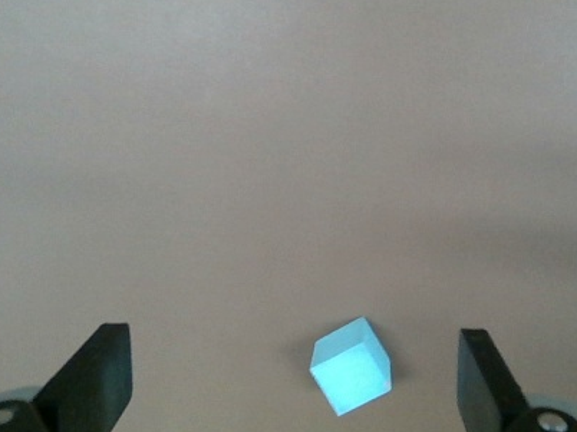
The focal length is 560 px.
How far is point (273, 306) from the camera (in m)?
0.609
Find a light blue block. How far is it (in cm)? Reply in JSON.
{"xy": [349, 366], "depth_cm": 55.3}
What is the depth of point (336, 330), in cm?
60.8
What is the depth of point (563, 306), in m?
0.588
